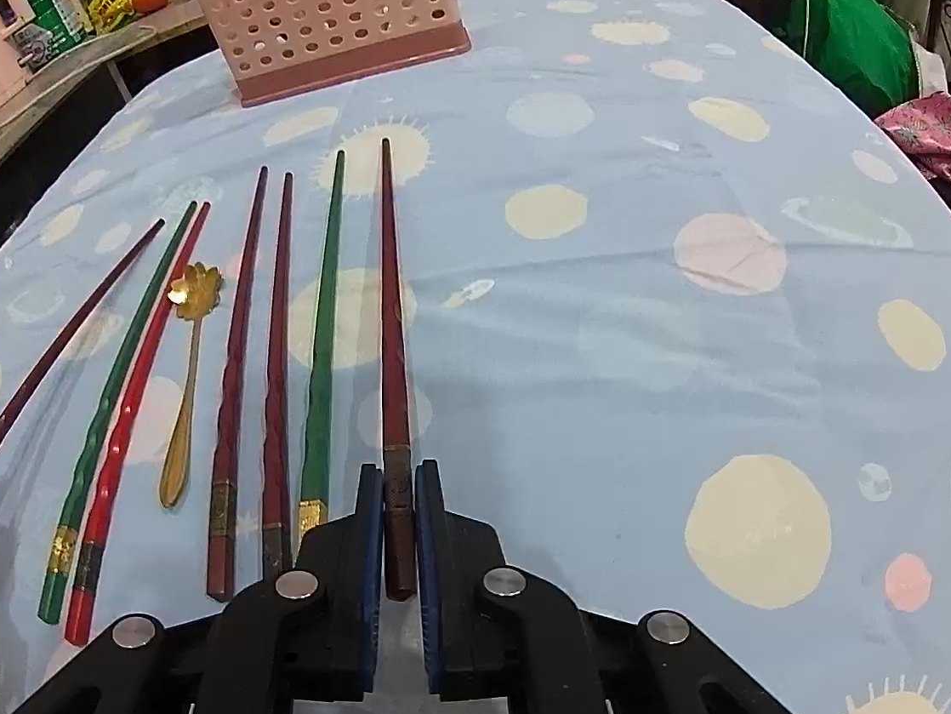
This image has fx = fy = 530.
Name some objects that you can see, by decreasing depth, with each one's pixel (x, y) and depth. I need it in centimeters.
- gold spoon: [196, 294]; 22.6 cm
- green chopstick: [66, 533]; 16.9 cm
- green chopstick: [315, 474]; 16.1 cm

